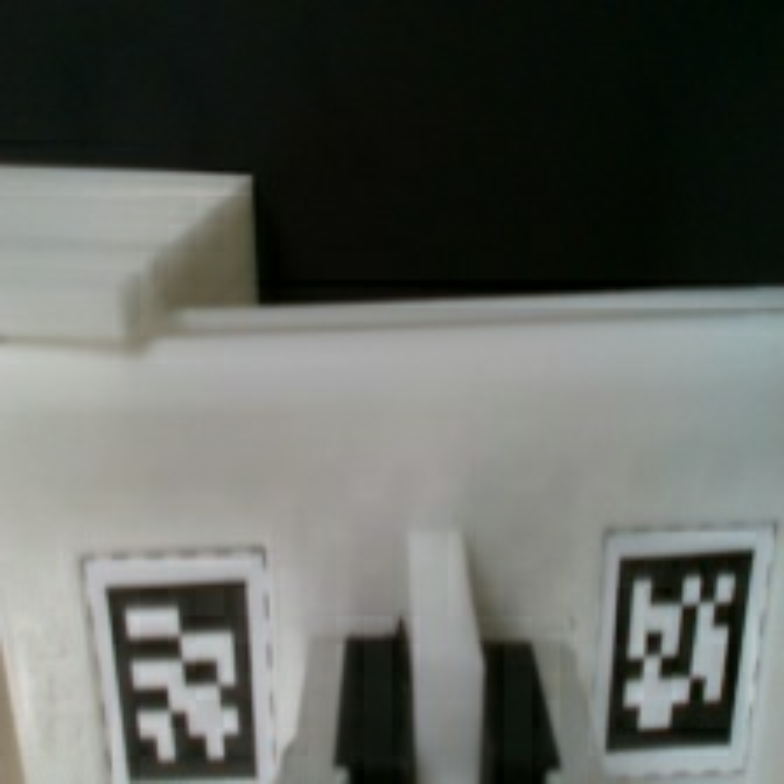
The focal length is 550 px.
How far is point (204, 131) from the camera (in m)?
0.125
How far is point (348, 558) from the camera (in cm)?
7.5
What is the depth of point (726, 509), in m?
0.075
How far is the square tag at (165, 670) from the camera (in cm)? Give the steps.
Actual span ≈ 2.4 cm
Endpoints: (100, 673), (271, 666)
Apparent span = √((271 - 100)² + (673 - 666)²) = 171 px
Depth = focal length × actual span / apparent span = 550 × 2.4 / 171 = 7.7 cm
